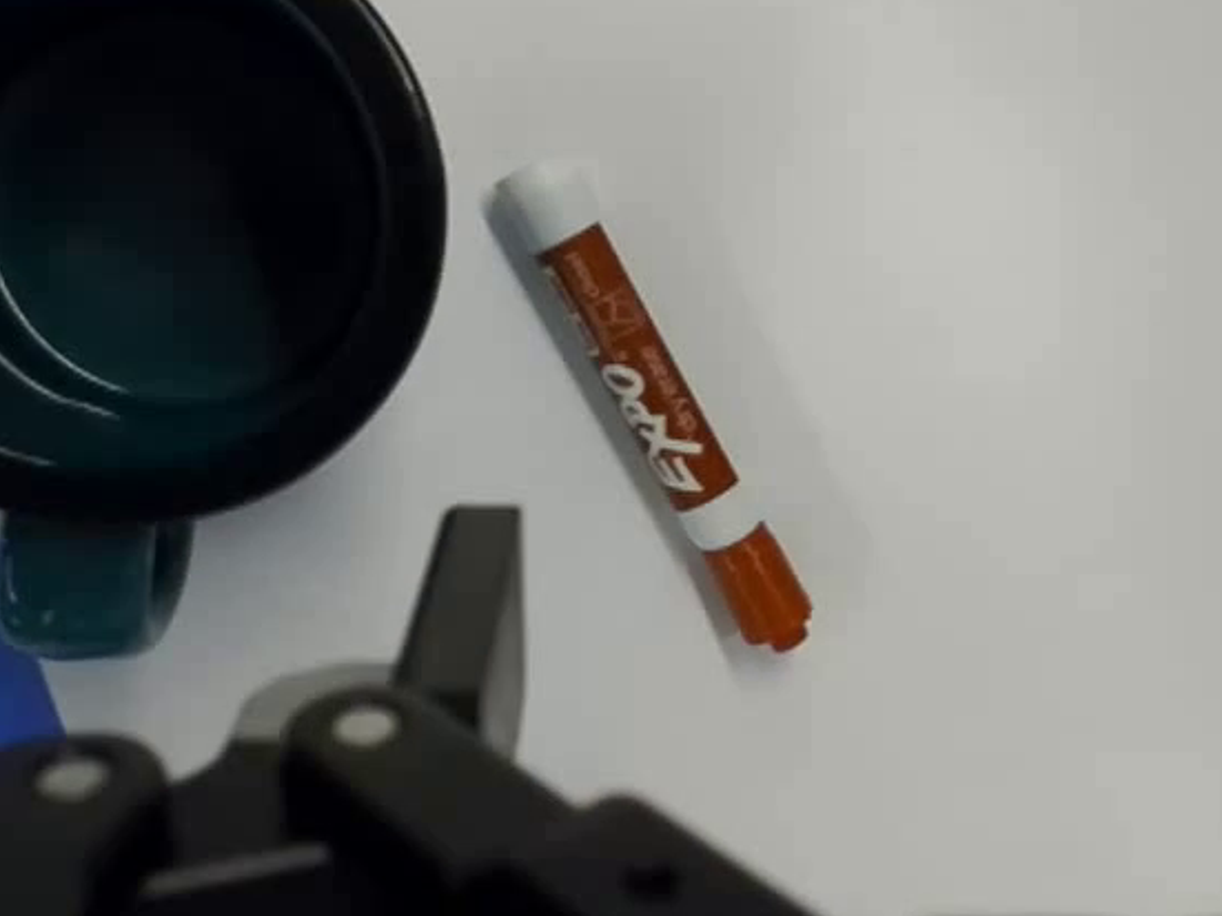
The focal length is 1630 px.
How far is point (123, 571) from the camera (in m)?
0.277
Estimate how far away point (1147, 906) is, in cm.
39.2
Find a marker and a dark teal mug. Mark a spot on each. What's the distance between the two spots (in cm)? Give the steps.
Marker: at (551, 187), depth ≈ 34.6 cm
Dark teal mug: at (107, 182), depth ≈ 32.4 cm
Gap across the image ≈ 8.7 cm
Depth gap = 34.6 - 32.4 = 2.2 cm
Total distance = √(gap across the image² + depth gap²) = √(8.7² + 2.2²) = 9.0 cm
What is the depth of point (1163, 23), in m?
0.371
